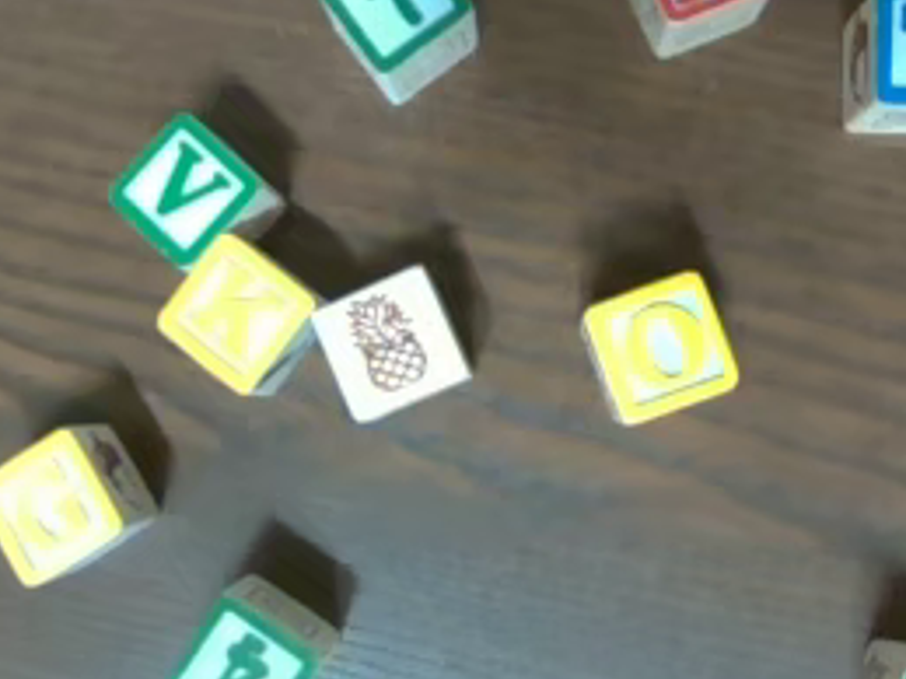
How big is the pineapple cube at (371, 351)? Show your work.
Real size ≈ 3.2 cm
Edges: (329, 370), (448, 319)
Apparent size = sqrt((448 - 329)^2 + (370 - 319)^2) = 129 px
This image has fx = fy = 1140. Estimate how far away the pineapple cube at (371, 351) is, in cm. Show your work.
Depth = focal length * real size / apparent size = 1140 * 3.2 / 129 = 28.3 cm
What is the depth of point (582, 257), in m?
0.306
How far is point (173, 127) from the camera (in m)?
0.292
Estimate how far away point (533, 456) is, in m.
0.302
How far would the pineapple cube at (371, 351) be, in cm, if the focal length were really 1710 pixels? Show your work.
Depth = focal length * real size / apparent size = 1710 * 3.2 / 129 = 42.4 cm
